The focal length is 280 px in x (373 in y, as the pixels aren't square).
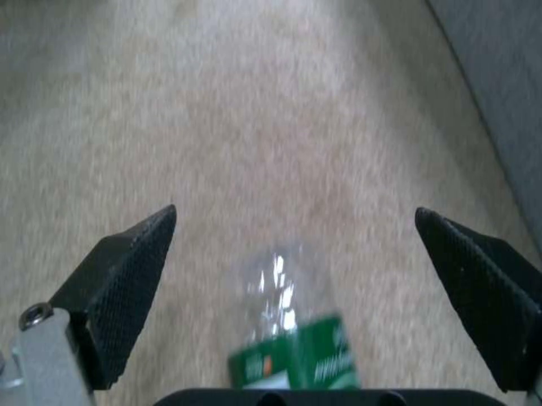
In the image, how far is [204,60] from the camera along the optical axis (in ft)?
0.874

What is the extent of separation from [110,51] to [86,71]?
0.027 meters

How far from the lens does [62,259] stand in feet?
0.571

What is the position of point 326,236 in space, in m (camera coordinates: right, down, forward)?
(0.042, 0.020, 0.209)

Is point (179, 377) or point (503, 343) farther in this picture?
point (179, 377)

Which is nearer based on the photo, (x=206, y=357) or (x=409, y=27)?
(x=206, y=357)

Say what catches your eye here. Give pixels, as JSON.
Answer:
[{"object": "clear green-labelled bottle", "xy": [291, 344]}]

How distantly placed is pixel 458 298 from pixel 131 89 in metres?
0.255

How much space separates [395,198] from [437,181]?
0.160 feet

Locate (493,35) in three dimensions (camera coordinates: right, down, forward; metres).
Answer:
(0.223, -0.125, 0.272)

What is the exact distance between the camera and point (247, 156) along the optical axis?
0.749ft

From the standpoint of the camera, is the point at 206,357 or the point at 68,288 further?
the point at 206,357

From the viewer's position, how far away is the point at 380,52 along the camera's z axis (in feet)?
1.029

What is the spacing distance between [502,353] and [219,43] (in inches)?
11.00

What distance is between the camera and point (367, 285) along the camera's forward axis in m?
0.198

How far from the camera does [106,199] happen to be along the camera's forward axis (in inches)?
7.65

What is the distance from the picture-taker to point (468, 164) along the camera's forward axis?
0.865ft

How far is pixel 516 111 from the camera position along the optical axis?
0.252 m
